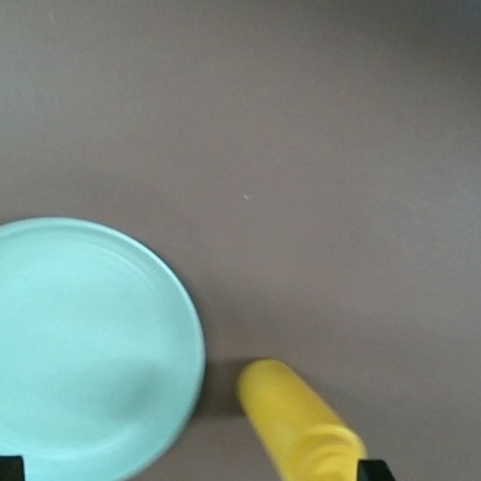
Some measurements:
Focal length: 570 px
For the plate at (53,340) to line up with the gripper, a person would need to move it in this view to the right.
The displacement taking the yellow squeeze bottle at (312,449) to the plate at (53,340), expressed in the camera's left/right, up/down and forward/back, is 17.4 centimeters left, 4.6 centimeters up and 10.1 centimeters forward.
